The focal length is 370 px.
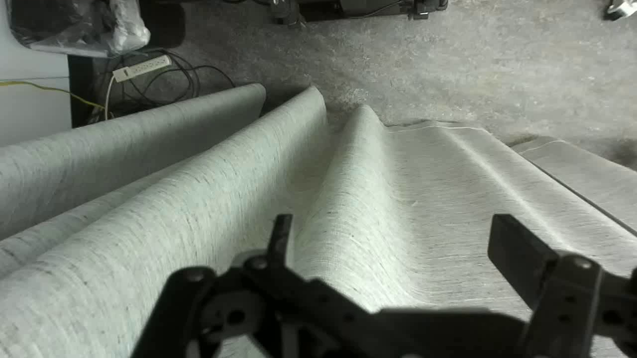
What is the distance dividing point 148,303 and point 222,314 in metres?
0.236

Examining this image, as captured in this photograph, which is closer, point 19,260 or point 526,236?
point 526,236

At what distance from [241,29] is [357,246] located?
1377mm

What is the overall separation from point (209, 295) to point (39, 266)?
0.213 meters

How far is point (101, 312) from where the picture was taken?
0.259 metres

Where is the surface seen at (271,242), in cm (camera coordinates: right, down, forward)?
(-1.8, 2.3, 13.1)

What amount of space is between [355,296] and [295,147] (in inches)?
23.88

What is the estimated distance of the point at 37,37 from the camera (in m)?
1.202

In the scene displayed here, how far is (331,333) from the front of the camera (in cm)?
8.0

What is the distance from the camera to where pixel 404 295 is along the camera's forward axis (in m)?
0.446

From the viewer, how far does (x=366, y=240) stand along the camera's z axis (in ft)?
1.440

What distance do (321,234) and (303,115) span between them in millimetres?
684

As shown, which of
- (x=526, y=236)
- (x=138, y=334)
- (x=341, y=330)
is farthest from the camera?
(x=138, y=334)

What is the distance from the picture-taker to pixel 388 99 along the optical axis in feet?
5.083

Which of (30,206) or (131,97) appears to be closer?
(30,206)

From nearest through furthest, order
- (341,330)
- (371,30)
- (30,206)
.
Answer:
(341,330) < (30,206) < (371,30)

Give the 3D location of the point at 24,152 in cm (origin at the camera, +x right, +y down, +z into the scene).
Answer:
(-36.9, -3.4, 45.5)

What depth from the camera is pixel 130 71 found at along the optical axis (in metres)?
1.620

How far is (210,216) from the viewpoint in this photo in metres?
0.429

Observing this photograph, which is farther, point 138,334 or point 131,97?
point 131,97

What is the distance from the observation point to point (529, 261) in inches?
5.10

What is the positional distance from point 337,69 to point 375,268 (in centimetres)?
126.0

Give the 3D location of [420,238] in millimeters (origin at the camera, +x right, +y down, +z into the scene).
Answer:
(166, 98, 611)
